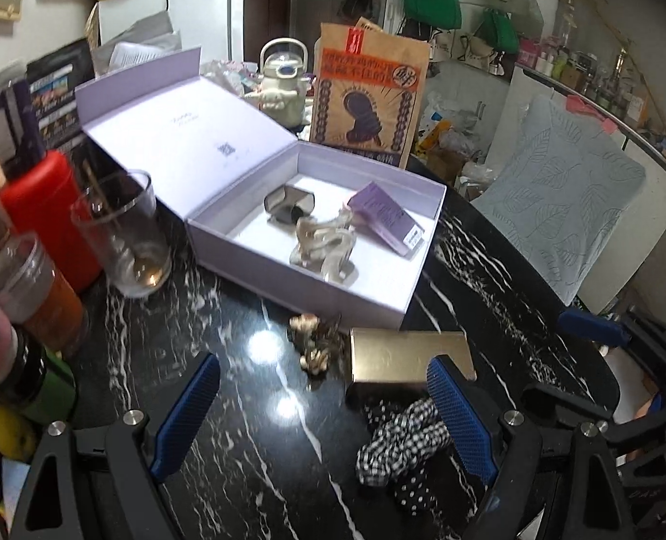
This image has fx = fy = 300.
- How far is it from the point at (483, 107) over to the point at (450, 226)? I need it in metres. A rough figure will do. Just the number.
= 2.08
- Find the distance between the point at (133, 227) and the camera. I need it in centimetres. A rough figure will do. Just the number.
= 21
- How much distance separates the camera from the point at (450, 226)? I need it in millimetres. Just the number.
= 394
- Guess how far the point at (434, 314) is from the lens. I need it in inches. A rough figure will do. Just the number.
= 11
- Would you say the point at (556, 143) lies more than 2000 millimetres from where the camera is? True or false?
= False.
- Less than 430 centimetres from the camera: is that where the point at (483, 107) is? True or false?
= True.
